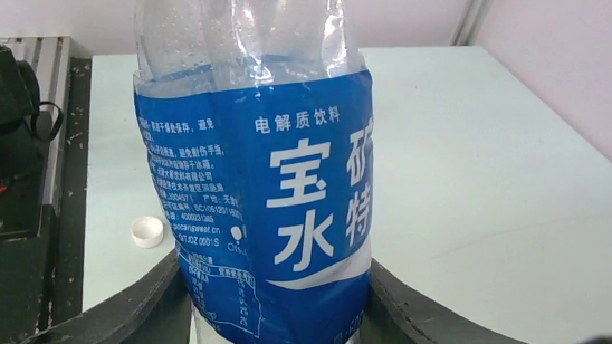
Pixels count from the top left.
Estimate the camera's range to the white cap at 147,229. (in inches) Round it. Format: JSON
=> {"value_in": 17}
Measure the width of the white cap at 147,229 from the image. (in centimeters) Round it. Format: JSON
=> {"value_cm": 3}
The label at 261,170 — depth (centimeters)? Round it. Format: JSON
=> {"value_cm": 8}
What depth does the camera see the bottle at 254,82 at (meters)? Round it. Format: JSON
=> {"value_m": 0.08}
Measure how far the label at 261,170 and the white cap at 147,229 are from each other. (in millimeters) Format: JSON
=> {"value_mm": 376}
